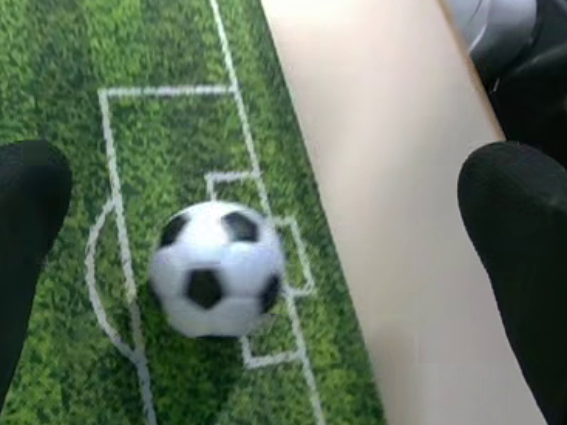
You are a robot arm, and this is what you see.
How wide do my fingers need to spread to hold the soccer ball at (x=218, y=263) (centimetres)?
2.3 centimetres
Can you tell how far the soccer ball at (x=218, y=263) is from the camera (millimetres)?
102 millimetres
